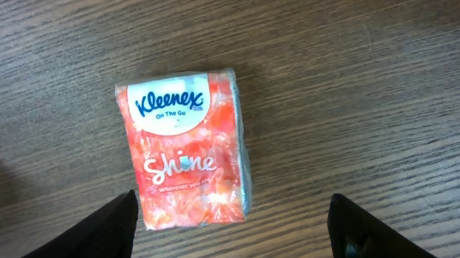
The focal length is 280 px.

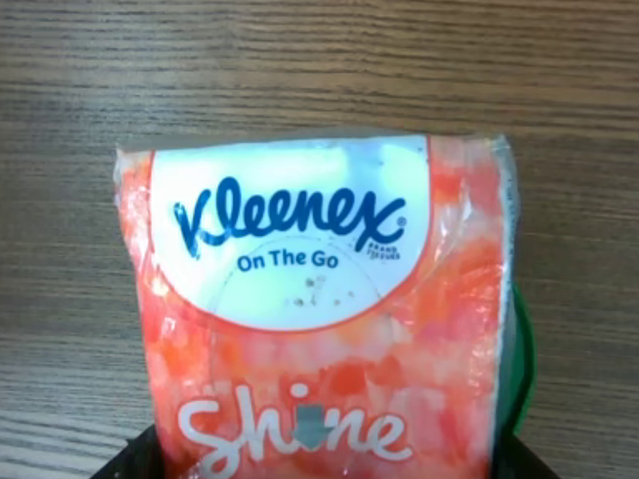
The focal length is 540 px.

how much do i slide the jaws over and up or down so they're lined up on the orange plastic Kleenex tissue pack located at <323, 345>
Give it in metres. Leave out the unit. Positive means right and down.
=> (0.001, -0.031)
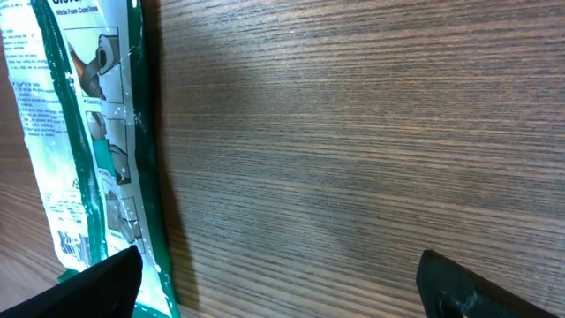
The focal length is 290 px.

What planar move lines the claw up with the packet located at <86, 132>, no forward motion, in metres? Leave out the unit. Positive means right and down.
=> (-0.126, -0.009)
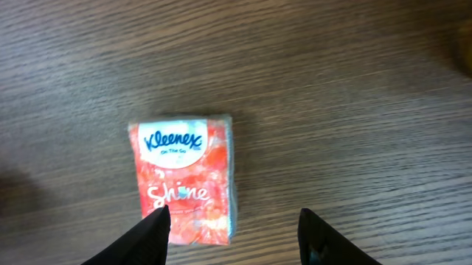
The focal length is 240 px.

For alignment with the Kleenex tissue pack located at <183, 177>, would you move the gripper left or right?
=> left
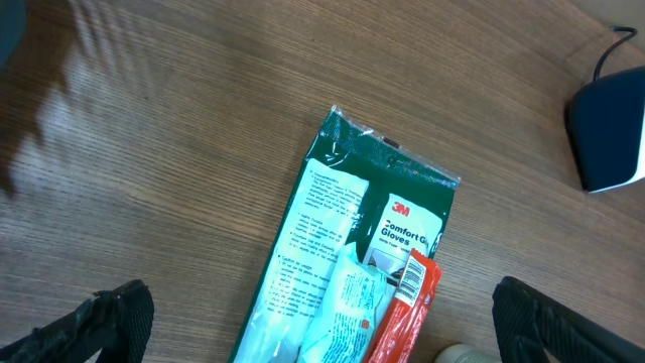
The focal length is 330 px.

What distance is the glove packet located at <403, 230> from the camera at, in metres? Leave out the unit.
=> 0.266
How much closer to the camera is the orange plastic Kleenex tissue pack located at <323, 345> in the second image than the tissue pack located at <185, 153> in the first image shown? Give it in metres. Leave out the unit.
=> 0.056
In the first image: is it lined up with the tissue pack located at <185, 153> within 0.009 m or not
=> no
